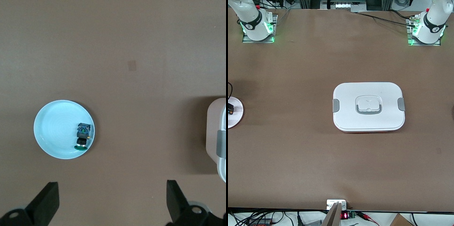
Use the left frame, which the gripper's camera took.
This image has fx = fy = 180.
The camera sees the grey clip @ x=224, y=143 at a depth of 420 mm.
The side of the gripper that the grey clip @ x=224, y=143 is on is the right.
